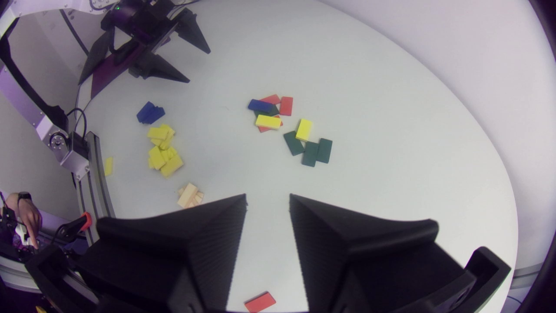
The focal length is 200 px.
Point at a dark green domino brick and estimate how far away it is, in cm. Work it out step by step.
Pixel: (294, 142)
Endpoints: (288, 132), (299, 153)
Size in pixels = sqrt((299 - 288)^2 + (153 - 132)^2) = 24 px
Physical size: about 4.1 cm
Distance = focal length * physical size / size in pixels = 200 * 4.1 / 24 = 34.2 cm
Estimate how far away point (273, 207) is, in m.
0.292
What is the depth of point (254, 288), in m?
0.236
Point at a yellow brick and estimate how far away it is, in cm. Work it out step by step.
Pixel: (269, 122)
Endpoints: (256, 119), (280, 124)
Size in pixels = sqrt((280 - 256)^2 + (124 - 119)^2) = 25 px
Physical size: about 4.3 cm
Distance = focal length * physical size / size in pixels = 200 * 4.3 / 25 = 34.4 cm
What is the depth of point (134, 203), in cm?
29.9
